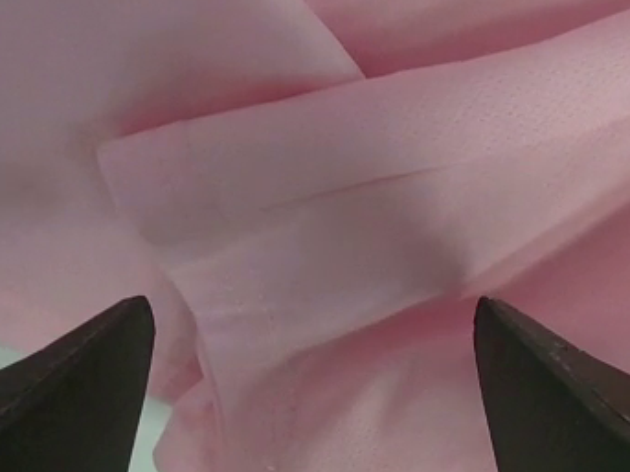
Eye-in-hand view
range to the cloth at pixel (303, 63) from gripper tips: 51 mm
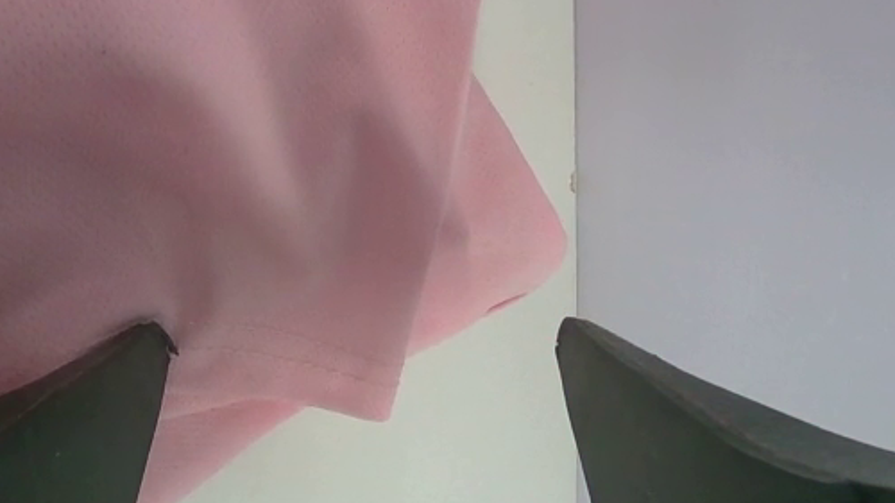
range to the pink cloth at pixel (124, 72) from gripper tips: 70 mm
